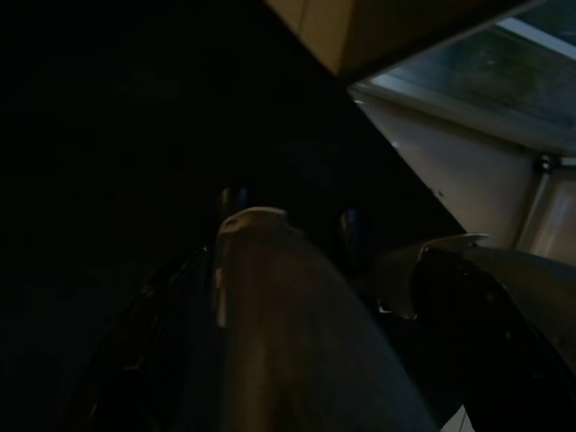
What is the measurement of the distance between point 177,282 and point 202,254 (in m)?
0.02

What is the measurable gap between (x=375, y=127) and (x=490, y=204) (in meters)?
0.34

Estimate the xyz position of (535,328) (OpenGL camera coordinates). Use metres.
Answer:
(0.048, -0.023, -0.072)

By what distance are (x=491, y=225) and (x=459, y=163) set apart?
6.56 inches

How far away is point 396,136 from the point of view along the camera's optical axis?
718 mm

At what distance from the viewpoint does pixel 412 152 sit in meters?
0.74

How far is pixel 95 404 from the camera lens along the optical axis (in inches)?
2.44

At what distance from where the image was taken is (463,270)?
9.1 cm

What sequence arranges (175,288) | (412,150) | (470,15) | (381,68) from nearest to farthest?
(175,288)
(470,15)
(381,68)
(412,150)

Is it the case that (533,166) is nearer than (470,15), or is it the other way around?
(470,15)

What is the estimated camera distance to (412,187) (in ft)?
2.44

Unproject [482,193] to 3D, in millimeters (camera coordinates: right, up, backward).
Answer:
(427, 46, -813)

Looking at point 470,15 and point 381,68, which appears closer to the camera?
point 470,15

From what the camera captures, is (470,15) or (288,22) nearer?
(470,15)

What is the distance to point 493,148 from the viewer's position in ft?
2.68

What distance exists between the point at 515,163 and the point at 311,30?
22.04 inches

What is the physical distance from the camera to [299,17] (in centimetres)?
63.2

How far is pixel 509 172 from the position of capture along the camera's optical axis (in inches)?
32.81

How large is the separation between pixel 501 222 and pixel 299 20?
24.43 inches

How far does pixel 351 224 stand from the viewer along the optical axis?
68.4 cm

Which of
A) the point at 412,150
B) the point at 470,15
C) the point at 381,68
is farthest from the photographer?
the point at 412,150

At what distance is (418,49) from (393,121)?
0.942 ft

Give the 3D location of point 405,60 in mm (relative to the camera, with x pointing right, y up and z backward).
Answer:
(145, 194, -464)
